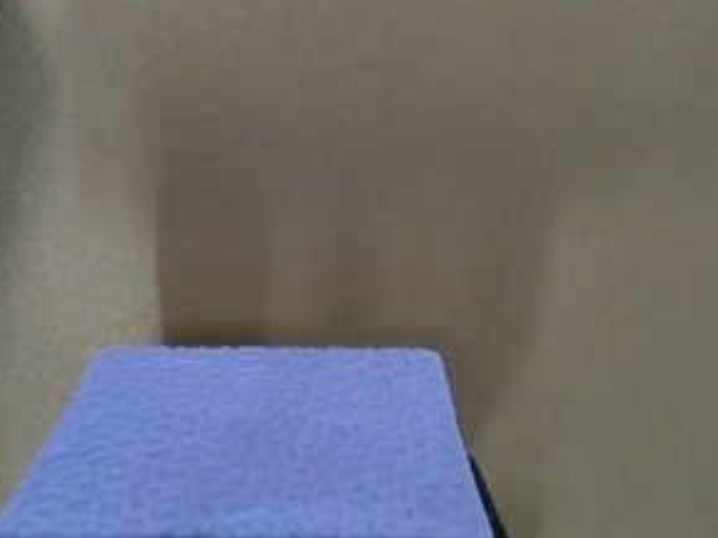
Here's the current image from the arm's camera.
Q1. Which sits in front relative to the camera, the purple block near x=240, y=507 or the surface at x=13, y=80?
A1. The purple block near x=240, y=507.

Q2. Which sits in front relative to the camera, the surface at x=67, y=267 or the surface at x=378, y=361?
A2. The surface at x=378, y=361.

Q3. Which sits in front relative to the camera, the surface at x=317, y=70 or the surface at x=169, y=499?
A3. The surface at x=169, y=499.

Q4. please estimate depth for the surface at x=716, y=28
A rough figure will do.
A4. Approx. 0.18 metres.

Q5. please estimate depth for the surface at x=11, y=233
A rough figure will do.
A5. Approx. 0.19 metres.

